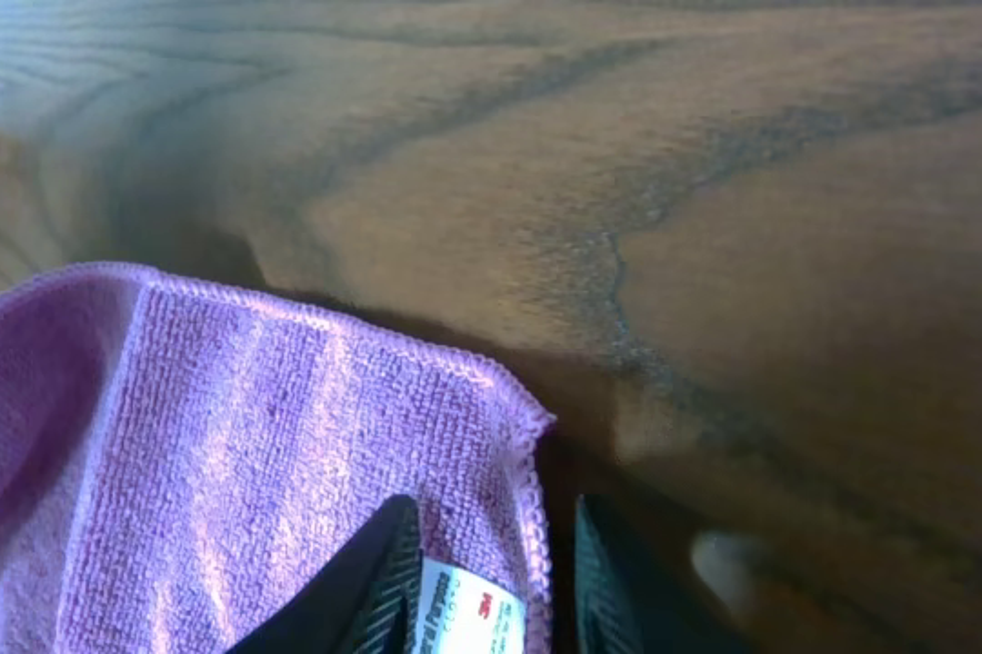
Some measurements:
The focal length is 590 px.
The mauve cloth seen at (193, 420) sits 97 mm from the gripper's fingertips.
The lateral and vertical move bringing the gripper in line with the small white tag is 4 mm left and 21 mm down.
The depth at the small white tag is 106 mm.
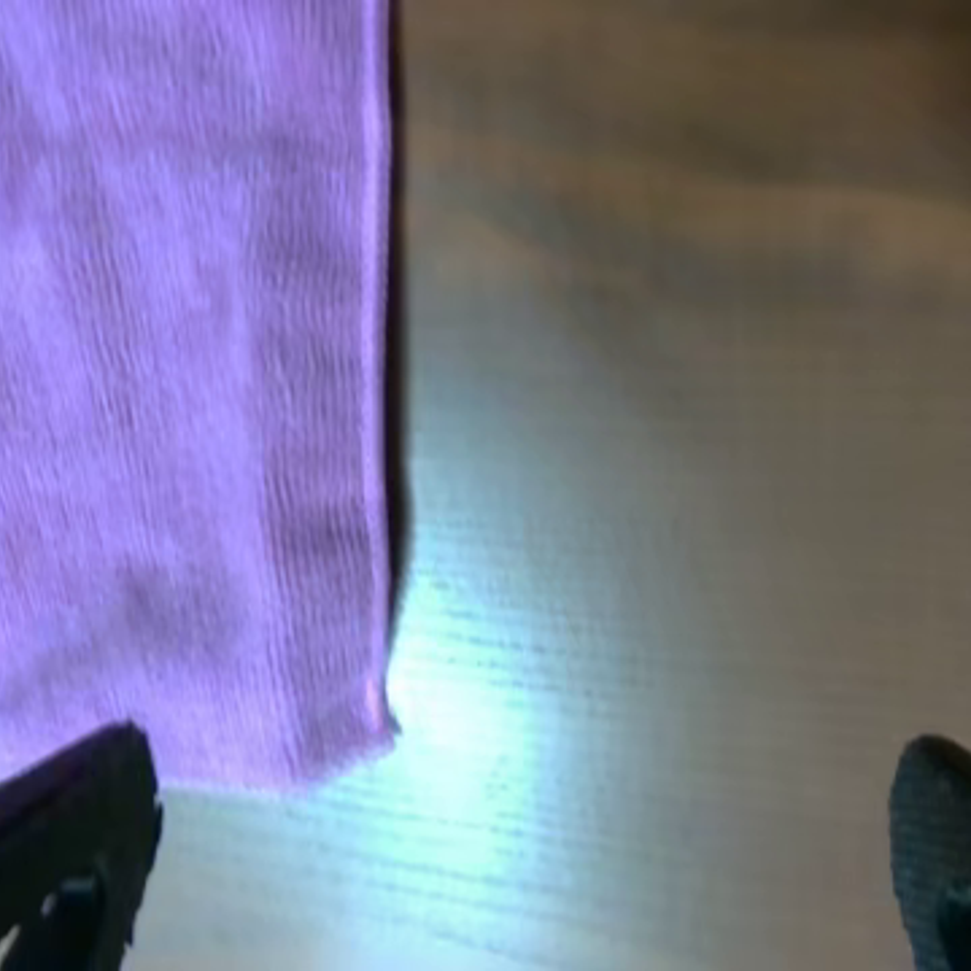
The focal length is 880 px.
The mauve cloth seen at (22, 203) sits 164 mm from the gripper's fingertips.
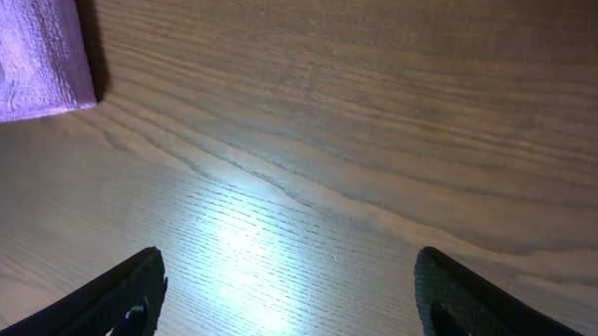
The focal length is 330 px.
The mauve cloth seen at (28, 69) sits 280 mm from the gripper's fingertips.
